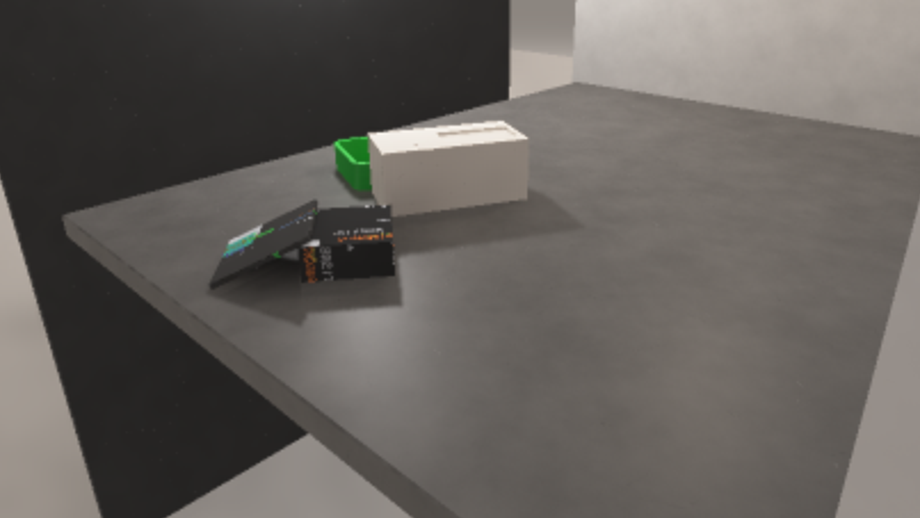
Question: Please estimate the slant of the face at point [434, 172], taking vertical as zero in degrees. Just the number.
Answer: 0

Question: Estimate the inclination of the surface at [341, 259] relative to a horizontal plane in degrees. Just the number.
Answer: 90

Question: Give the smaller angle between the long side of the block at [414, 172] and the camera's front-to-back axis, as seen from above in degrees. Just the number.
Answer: 73

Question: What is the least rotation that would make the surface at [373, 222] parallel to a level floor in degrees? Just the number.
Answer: 0

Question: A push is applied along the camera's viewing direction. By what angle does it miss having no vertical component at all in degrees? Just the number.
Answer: 26

